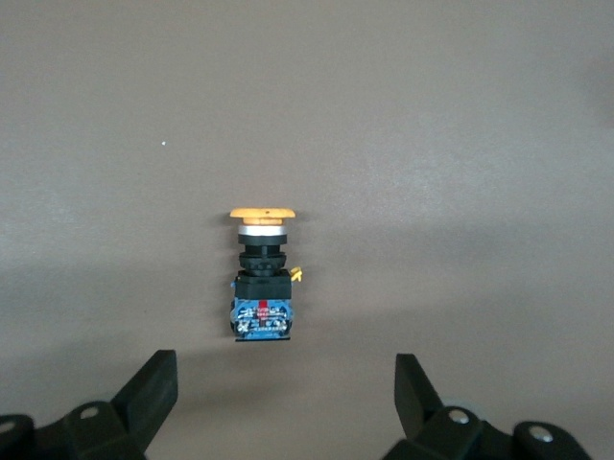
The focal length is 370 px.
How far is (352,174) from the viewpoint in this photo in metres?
0.255

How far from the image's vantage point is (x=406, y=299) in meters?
0.262

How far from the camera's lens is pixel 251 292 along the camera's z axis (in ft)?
0.703

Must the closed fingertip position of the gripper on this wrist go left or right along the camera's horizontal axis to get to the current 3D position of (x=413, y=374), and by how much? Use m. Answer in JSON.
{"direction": "right", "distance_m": 0.047}

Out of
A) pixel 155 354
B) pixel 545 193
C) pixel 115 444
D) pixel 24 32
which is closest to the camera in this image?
pixel 115 444

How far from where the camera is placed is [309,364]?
25.0cm

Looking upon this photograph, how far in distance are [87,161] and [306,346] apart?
18.1 cm

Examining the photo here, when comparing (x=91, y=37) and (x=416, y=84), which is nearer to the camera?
(x=91, y=37)

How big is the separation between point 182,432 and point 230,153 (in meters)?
0.181

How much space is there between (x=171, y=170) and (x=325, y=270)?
11.9cm

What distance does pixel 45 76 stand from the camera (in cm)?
22.1

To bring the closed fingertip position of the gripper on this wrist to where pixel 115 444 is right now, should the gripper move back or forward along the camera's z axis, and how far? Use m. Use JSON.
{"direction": "back", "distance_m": 0.080}

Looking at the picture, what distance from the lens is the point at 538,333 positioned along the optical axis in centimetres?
28.1

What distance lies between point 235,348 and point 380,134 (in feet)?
0.572

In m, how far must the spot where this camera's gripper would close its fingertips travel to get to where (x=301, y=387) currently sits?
0.094

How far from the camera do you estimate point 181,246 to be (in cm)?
23.5

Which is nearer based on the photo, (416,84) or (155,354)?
(155,354)

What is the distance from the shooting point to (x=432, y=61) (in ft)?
0.868

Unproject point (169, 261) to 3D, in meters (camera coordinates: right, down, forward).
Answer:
(-0.089, 0.017, 0.234)

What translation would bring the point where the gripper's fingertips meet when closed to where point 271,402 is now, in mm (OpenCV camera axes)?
(-15, 49, 81)

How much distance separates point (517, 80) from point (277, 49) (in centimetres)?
18.0

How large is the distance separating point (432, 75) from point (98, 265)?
0.258 m

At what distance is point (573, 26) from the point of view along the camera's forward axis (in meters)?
0.284

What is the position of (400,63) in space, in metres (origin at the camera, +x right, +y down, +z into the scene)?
(0.064, -0.120, 0.260)

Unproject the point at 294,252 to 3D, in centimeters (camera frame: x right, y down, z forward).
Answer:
(-1.1, 1.2, 24.8)

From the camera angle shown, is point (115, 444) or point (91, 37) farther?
point (91, 37)

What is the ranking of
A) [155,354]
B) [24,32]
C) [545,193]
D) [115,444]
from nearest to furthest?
[115,444] < [155,354] < [24,32] < [545,193]
